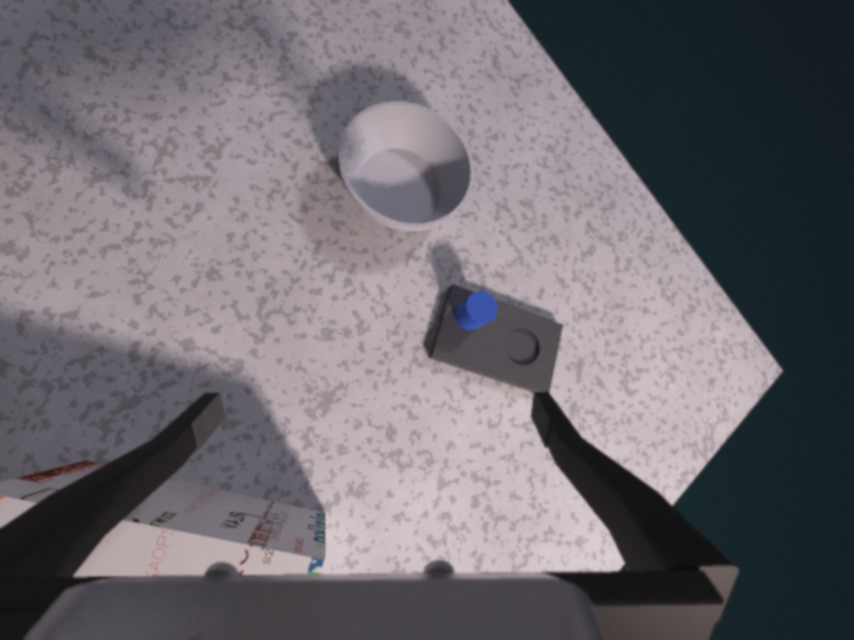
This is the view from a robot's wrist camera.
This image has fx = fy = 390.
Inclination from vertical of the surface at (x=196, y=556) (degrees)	90
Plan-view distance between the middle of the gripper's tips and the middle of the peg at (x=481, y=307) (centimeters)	8.6
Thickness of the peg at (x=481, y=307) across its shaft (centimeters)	1.9
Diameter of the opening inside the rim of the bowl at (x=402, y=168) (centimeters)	7.7
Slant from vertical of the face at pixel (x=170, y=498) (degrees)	0
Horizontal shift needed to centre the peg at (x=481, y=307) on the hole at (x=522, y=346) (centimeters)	4.1
